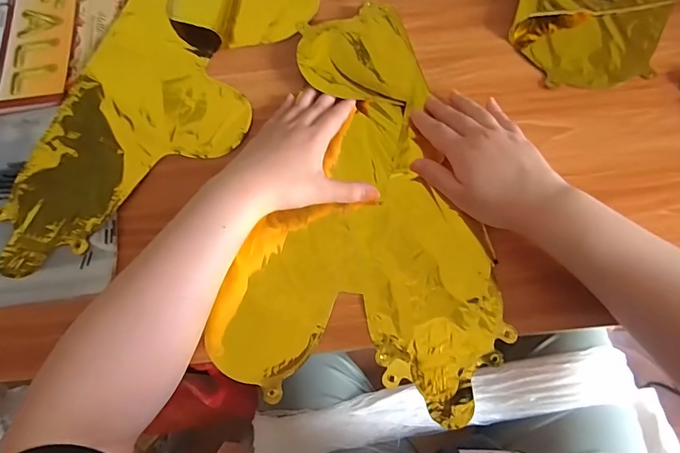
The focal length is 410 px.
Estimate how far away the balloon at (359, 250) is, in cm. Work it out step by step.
Endpoints: (386, 6), (386, 387)
Physical size ≈ 37.6 cm
Size in pixels = 387 - 6 = 381 px
Depth = focal length * physical size / size in pixels = 410 * 37.6 / 381 = 40.5 cm
